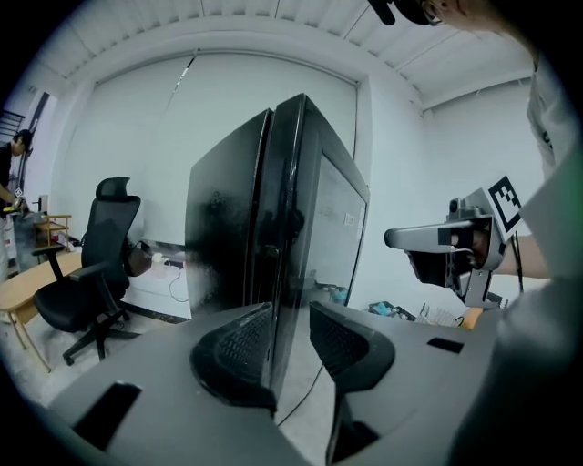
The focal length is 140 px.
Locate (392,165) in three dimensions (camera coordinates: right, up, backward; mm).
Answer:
(935, 634, -1024)

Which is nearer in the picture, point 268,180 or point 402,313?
point 268,180

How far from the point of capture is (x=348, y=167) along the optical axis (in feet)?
0.574

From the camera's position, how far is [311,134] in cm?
11.4

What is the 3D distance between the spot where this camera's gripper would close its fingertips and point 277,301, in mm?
23

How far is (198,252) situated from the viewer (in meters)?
0.221

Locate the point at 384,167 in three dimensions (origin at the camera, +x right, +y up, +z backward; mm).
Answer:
(827, 579, -1004)

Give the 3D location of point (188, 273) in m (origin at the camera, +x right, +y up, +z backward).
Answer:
(-0.299, -0.117, -0.338)

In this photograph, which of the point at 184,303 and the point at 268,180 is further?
the point at 184,303

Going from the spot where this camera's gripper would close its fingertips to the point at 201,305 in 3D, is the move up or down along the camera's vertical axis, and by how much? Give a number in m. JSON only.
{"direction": "down", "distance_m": 0.092}

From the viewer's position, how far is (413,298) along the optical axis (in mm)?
1422

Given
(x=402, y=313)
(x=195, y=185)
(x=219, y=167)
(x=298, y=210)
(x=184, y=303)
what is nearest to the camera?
(x=298, y=210)

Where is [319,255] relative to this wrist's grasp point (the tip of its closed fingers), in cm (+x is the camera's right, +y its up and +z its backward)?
(2.5, 2.8, -4.5)

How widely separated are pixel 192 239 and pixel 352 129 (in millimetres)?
1552

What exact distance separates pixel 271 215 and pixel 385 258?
1366mm

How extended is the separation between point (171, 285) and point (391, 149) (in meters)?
2.126

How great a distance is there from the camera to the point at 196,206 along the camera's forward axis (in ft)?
0.856

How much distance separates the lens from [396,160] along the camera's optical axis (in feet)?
3.396

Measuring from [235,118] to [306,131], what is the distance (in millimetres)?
1186

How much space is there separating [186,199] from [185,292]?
675 millimetres

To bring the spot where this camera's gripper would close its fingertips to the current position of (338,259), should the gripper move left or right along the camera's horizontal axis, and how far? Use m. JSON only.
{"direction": "right", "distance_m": 0.069}

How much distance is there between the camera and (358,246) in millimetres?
346

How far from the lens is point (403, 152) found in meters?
1.050

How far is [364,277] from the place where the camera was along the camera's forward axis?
1.088m

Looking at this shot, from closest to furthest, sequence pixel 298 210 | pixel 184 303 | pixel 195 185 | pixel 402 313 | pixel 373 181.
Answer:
pixel 298 210 < pixel 195 185 < pixel 184 303 < pixel 373 181 < pixel 402 313

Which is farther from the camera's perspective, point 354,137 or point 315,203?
point 354,137

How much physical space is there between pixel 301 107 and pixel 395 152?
59.87 inches
